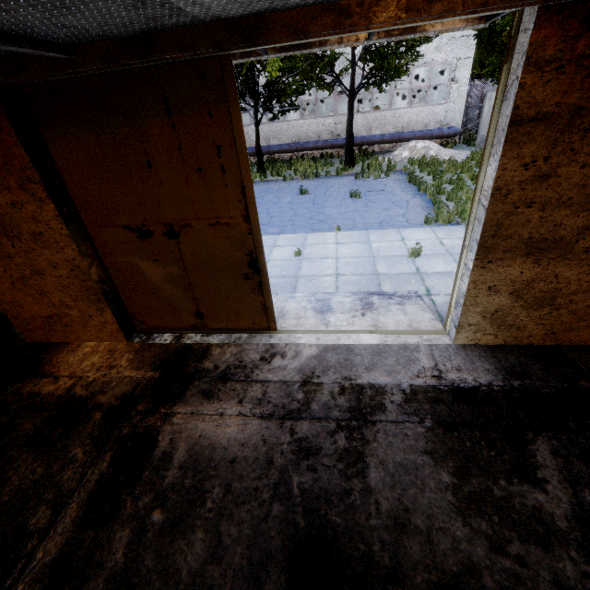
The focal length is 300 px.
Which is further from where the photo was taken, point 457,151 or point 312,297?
point 457,151

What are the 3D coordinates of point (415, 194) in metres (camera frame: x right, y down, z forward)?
(5.21, -4.37, 12.78)

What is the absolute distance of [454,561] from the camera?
248 cm

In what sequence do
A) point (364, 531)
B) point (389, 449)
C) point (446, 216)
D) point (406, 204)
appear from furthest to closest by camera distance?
point (406, 204) → point (446, 216) → point (389, 449) → point (364, 531)

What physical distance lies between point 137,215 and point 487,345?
5.57m

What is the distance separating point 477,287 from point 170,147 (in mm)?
4440

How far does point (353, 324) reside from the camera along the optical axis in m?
5.27

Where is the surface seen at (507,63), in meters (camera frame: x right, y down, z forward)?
(2.12, -2.32, 2.95)

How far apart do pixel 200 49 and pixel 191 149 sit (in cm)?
126

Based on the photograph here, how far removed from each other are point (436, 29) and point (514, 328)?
423 centimetres

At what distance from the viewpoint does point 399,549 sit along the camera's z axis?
258 centimetres

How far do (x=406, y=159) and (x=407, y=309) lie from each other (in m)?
16.7

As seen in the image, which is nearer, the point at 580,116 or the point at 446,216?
the point at 580,116

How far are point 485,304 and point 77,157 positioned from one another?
5.92 meters

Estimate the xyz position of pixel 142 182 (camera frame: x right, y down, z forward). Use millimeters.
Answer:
(-2093, -1537, 4047)

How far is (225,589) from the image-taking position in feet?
8.11

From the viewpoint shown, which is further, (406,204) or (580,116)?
(406,204)

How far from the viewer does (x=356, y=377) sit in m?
4.21

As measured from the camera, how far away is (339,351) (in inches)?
184

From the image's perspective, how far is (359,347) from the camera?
4.71 m

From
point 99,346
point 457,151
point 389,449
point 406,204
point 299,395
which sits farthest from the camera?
point 457,151

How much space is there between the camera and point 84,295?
4898 mm

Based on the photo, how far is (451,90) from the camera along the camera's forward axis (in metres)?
20.9
